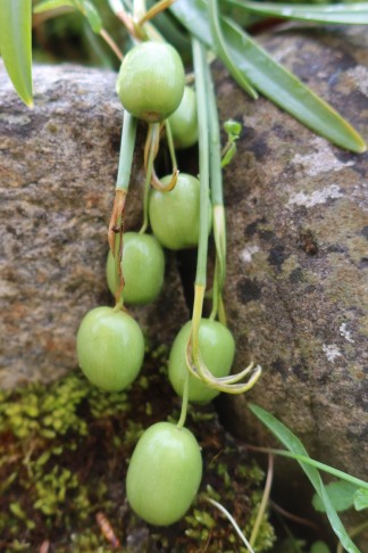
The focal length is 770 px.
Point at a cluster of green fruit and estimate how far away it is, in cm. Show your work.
Location: (142, 283)
Edge pixels: (156, 44), (156, 522)
Apparent span = 522 - 44 = 478 px
Actual span ≈ 7.8 cm
Distance from the camera = focal length × actual span / apparent span = 770 × 7.8 / 478 = 12.6 cm
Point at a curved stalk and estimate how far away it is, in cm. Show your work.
Location: (200, 274)
Edge pixels: (193, 39), (220, 390)
Apparent span = √((220 - 193)² + (390 - 39)²) = 352 px
Actual span ≈ 5.8 cm
Distance from the camera = focal length × actual span / apparent span = 770 × 5.8 / 352 = 12.7 cm
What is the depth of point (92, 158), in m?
0.139
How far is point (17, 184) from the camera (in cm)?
13.6
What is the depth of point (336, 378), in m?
0.128
